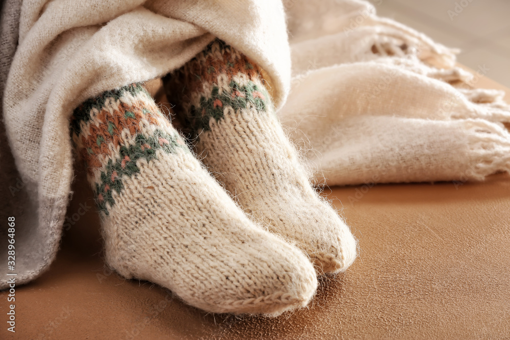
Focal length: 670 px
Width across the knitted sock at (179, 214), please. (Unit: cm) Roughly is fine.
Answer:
It's about 11 centimetres across.
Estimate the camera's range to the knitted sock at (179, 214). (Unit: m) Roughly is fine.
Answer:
0.58 metres, roughly.
